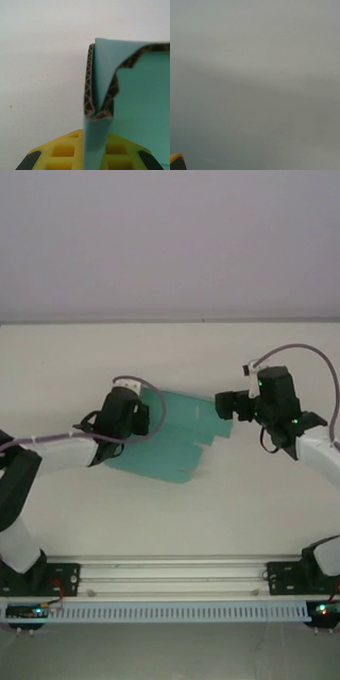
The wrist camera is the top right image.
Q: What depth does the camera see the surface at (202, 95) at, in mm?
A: About 299 mm.
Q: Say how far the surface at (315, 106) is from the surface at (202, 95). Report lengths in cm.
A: It comes to 17.9 cm.
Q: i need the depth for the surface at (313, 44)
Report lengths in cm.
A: I'd estimate 30.1 cm.
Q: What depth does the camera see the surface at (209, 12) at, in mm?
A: Approximately 401 mm.
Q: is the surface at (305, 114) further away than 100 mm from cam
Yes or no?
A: Yes.
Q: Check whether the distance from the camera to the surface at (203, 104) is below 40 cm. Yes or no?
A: Yes.
